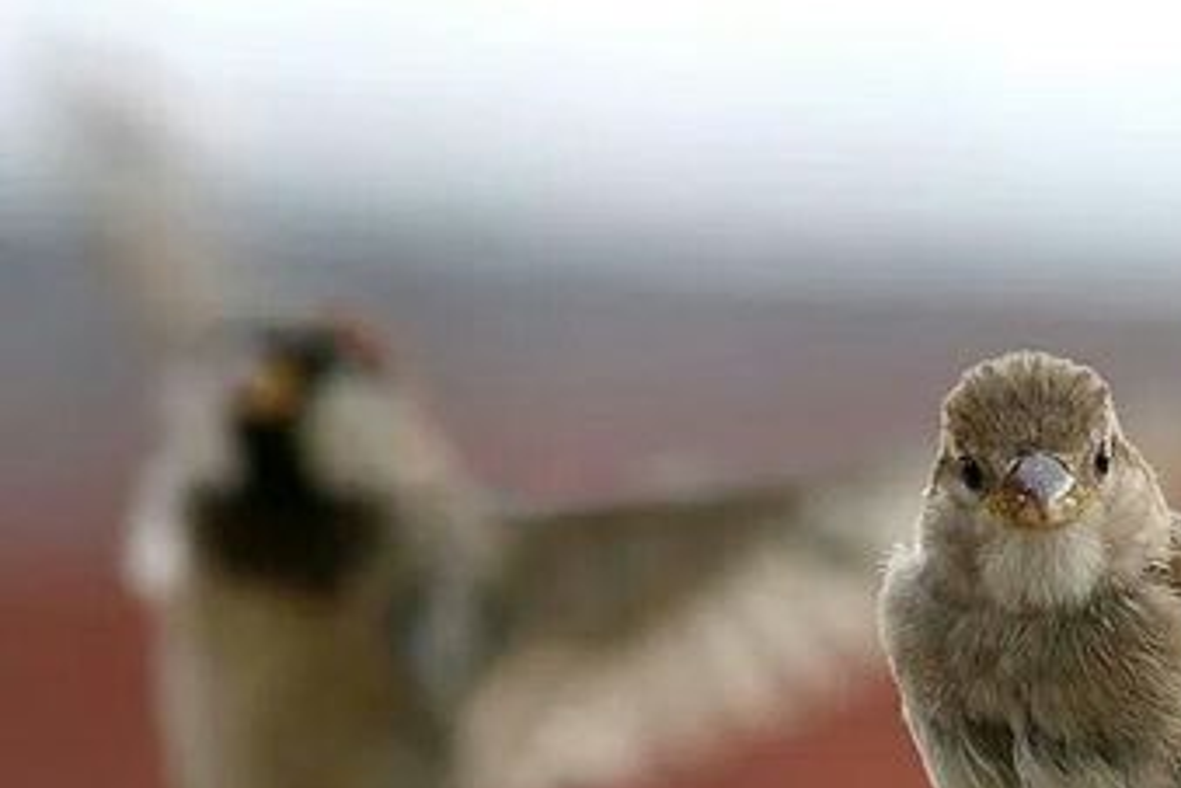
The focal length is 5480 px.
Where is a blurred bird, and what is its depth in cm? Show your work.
Position in the image: (423, 601)
Edges: (141, 486), (778, 726)
Span in the image = √((778 − 141)² + (726 − 486)²) = 681 px
Physical span ≈ 10.0 cm
Depth = focal length × physical span ÷ span in the image = 5480 × 10.0 ÷ 681 = 80.5 cm
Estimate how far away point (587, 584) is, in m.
0.783
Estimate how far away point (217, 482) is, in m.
0.817
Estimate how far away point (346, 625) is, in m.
0.813
